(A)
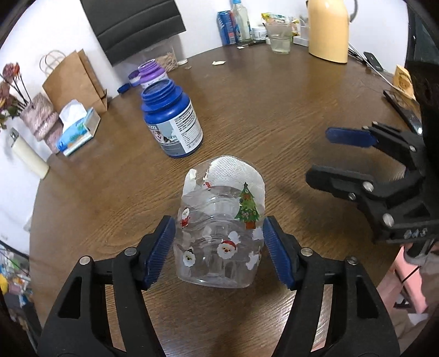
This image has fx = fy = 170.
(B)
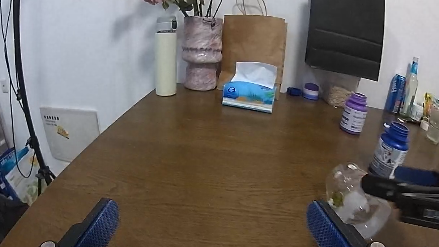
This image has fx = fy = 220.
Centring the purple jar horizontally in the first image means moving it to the right.
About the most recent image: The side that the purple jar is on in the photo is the right.
